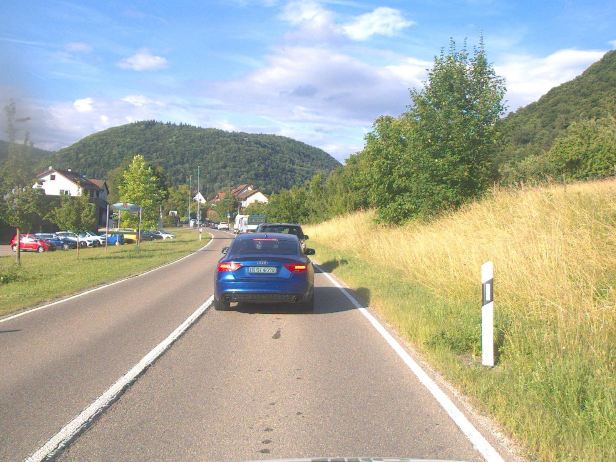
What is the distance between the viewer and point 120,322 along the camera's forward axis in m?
9.94

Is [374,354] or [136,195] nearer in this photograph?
[374,354]

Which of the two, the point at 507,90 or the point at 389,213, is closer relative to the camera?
the point at 507,90

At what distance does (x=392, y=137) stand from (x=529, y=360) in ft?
99.2

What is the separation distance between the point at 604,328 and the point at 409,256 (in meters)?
11.7

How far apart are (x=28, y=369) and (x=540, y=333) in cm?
561

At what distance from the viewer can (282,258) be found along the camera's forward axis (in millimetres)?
10495

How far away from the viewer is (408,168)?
28.4 meters

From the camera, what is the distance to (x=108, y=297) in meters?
13.2

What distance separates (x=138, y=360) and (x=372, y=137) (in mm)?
30057

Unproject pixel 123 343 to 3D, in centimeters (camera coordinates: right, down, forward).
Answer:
(-242, 140, 823)

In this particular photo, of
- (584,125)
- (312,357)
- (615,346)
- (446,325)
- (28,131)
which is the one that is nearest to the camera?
(615,346)

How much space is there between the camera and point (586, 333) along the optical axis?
6.71 m

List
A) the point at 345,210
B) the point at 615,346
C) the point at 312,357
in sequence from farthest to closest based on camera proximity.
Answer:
the point at 345,210
the point at 312,357
the point at 615,346

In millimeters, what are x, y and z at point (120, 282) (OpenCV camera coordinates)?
(-5030, 1310, 16855)

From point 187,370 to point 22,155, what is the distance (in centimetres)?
2554

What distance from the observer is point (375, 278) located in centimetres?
1593

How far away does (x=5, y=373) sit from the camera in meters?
6.56

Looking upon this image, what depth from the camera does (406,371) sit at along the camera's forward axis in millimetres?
6689

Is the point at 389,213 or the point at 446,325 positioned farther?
the point at 389,213

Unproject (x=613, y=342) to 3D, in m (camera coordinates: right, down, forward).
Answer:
(3.42, 1.19, 6.86)

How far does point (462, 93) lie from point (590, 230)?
15750 millimetres

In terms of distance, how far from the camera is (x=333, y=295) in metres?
14.1
